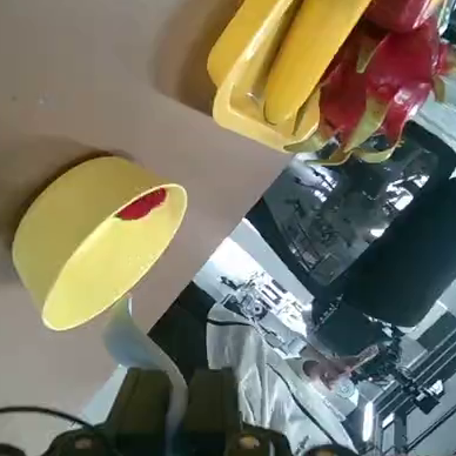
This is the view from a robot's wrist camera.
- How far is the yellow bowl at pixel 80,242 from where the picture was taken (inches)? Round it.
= 9
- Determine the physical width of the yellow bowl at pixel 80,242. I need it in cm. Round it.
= 10
